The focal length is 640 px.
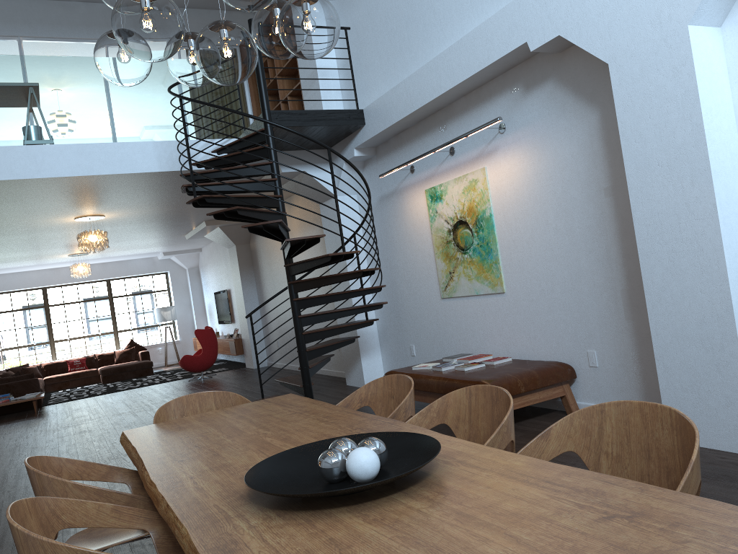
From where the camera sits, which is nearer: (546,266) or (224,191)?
(546,266)

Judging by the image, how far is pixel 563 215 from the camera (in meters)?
5.23

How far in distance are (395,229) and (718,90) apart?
170 inches

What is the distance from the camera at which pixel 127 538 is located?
2598mm

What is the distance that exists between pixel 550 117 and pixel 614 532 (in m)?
4.43

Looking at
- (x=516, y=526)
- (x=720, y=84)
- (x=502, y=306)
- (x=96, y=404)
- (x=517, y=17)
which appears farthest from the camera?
(x=96, y=404)

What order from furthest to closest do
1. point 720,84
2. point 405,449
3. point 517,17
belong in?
point 517,17, point 720,84, point 405,449

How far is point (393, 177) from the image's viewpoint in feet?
24.9

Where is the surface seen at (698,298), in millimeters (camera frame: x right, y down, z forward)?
(2011, 130, 3906)

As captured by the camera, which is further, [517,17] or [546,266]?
[546,266]

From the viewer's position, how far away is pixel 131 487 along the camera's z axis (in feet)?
9.81

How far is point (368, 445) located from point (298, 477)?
0.81ft

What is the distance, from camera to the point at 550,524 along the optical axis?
1376 millimetres

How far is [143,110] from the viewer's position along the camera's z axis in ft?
24.4

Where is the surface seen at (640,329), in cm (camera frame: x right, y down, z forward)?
(199, 38, 469)

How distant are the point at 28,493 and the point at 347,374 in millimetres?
4289

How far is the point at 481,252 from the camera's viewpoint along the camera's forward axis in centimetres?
626

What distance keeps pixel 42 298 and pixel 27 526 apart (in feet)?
53.9

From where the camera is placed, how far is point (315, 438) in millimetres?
2532

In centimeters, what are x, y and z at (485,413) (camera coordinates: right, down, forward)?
(49, 57, 268)

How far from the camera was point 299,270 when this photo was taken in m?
6.64

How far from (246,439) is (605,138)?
3.50m

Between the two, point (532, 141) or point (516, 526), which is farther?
point (532, 141)
